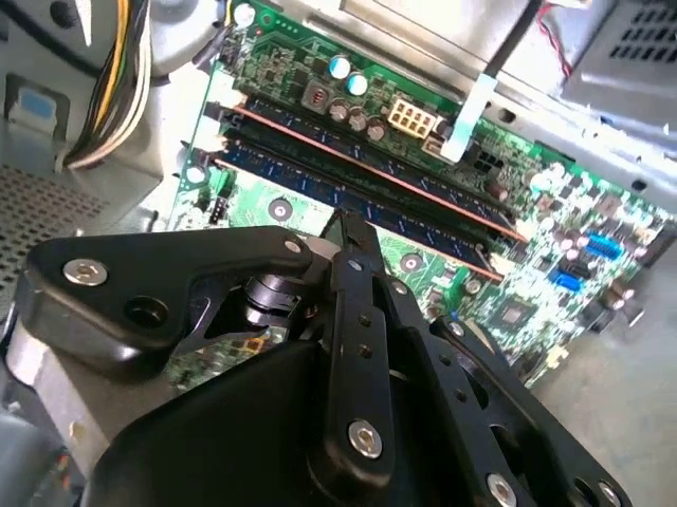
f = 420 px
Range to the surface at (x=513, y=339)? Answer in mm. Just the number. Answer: 254
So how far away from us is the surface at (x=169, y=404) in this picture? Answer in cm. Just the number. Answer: 6.2
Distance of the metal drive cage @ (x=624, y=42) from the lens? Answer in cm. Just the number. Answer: 16.6
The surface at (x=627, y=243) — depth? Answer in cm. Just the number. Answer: 22.1
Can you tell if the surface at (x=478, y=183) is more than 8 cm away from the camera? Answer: Yes.
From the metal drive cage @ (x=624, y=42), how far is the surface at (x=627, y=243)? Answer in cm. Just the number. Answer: 10.4
